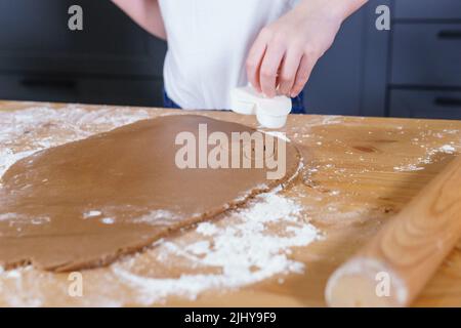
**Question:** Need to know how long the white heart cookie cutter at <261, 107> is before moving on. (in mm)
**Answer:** 75 millimeters

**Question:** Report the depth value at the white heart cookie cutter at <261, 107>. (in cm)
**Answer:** 110.5 centimeters

